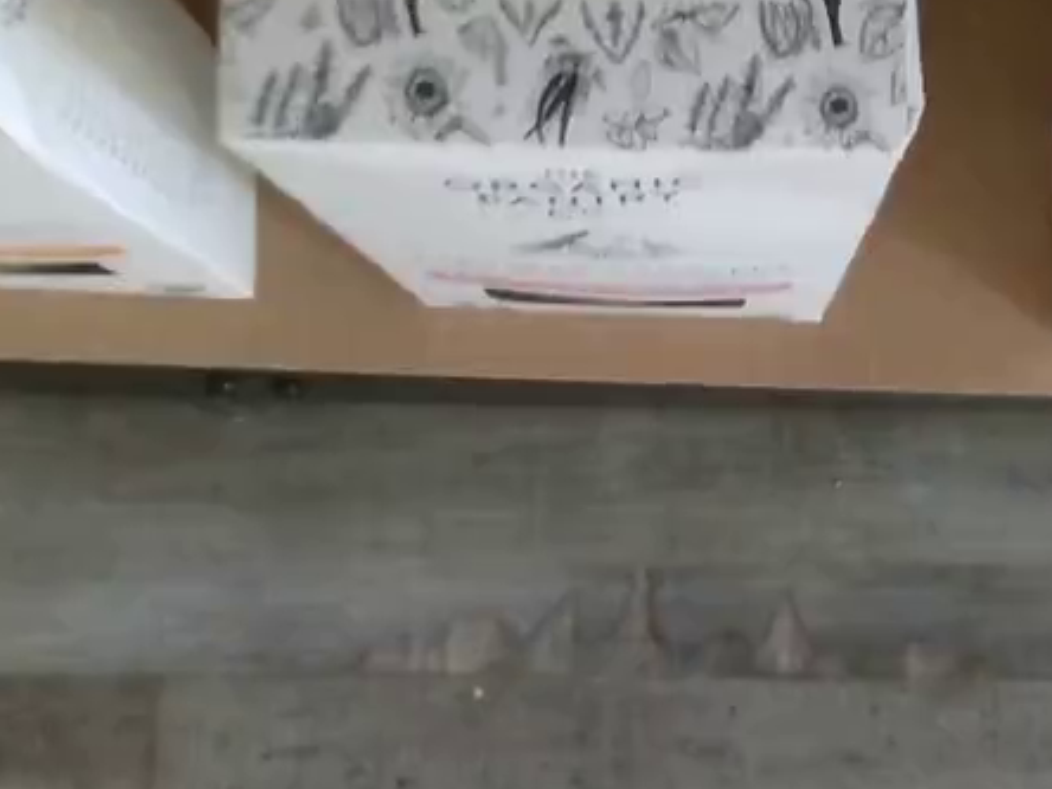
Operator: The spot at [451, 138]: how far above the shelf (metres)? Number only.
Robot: 0.182
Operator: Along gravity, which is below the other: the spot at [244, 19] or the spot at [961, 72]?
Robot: spot at [961, 72]
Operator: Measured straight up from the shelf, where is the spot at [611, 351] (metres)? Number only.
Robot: 0.000
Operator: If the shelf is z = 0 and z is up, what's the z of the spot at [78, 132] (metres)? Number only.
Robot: 0.129
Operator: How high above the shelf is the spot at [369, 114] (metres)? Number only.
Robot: 0.182
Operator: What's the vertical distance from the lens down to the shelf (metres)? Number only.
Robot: 0.431
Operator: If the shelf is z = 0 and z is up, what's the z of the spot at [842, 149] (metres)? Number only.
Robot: 0.182
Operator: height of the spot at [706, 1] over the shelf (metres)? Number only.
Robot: 0.185
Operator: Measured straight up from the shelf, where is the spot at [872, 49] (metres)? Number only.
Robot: 0.185
